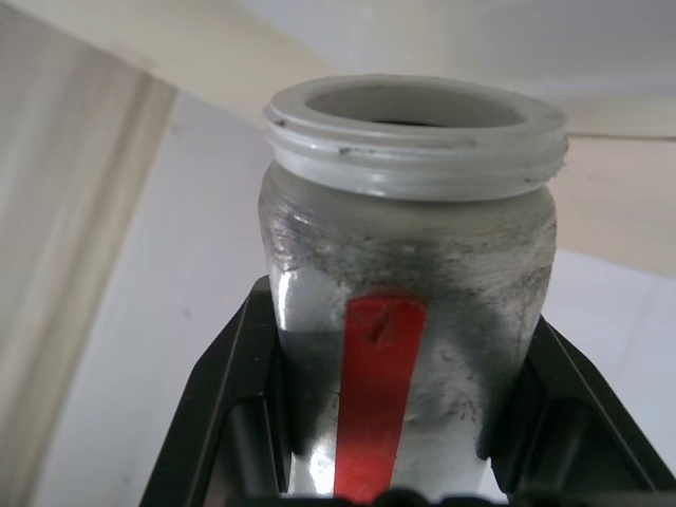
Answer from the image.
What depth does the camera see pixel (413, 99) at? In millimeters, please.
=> Looks like 71 millimeters.
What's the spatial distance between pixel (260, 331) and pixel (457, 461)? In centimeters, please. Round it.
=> About 4 centimeters apart.
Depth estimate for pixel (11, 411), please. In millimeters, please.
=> I'd say 817 millimeters.
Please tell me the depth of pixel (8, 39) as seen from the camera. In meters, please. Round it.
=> The camera is 0.76 meters from pixel (8, 39).
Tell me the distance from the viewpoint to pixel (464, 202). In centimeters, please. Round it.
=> Approximately 5 centimeters.
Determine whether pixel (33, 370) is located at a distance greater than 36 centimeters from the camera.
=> Yes.
